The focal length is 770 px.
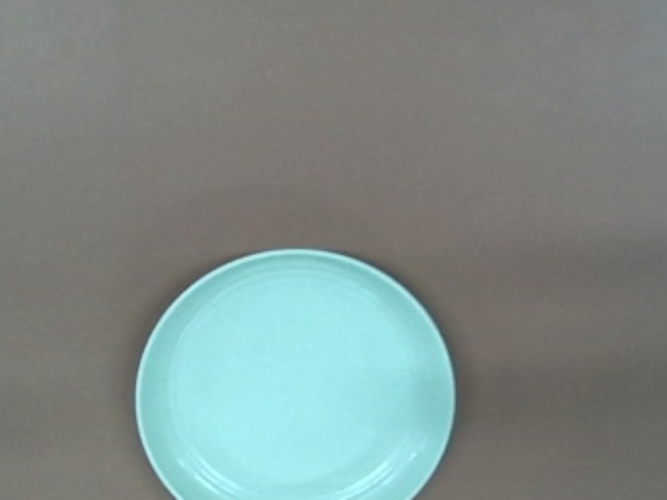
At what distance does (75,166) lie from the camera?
0.460m

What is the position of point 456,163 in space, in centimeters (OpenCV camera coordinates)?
(7.5, -5.2, 46.8)

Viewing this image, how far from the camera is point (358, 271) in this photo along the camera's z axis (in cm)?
46.1

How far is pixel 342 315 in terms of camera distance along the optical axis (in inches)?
18.83

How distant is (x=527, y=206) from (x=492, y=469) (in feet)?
0.583

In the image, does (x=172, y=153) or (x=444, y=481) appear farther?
(x=444, y=481)

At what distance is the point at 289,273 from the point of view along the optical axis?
1.543 feet

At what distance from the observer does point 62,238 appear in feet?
1.534

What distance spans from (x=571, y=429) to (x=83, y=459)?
325mm

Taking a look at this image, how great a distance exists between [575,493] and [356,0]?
350 mm

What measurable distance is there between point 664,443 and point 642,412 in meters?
0.029

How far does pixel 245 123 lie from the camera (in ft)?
1.506

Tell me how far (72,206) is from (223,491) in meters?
0.206

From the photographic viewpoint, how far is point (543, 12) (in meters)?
0.454

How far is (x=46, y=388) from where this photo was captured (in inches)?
19.09

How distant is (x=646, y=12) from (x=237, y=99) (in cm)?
24.5

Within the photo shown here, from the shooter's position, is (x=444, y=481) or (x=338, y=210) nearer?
(x=338, y=210)

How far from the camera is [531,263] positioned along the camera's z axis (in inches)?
18.95

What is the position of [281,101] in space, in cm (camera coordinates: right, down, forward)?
(-3.1, -8.6, 45.8)

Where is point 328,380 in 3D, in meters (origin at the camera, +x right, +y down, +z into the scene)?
(-0.003, 0.084, 0.487)

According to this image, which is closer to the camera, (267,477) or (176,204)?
(176,204)
